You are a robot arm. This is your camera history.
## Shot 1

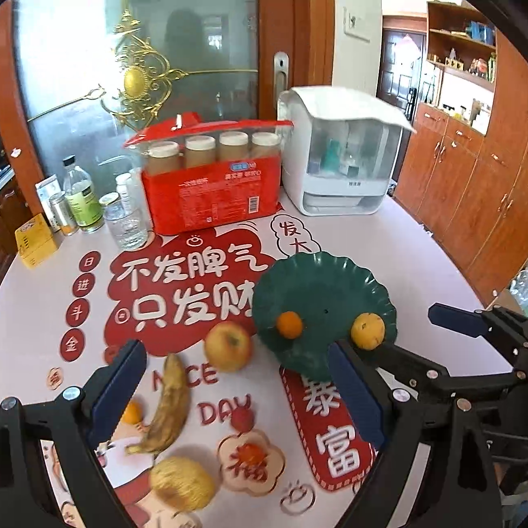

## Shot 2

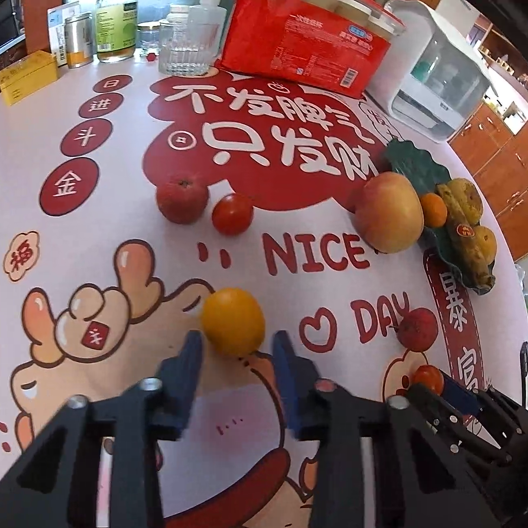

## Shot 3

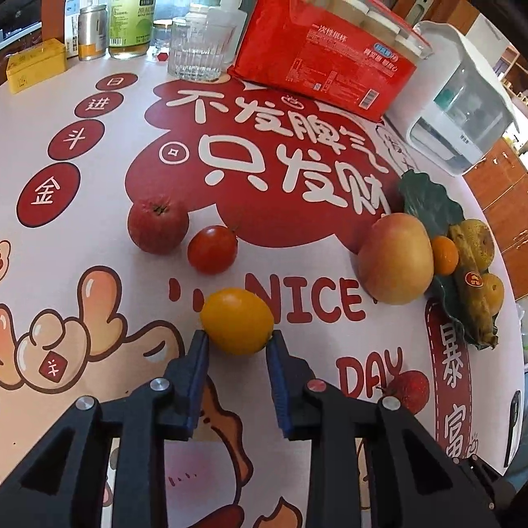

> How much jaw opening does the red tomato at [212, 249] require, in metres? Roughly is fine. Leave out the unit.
0.03
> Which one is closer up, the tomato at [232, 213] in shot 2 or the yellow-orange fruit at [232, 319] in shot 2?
yellow-orange fruit
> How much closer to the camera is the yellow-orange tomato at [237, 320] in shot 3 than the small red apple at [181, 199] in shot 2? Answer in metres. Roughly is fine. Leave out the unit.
0.03
